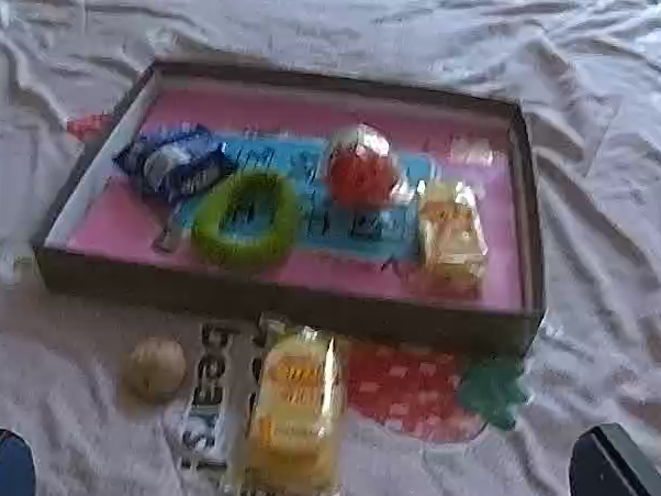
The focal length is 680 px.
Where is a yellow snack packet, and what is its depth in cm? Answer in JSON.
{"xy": [291, 432], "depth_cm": 29.7}
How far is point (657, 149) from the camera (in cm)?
51.3
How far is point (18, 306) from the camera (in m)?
0.384
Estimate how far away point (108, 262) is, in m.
0.378
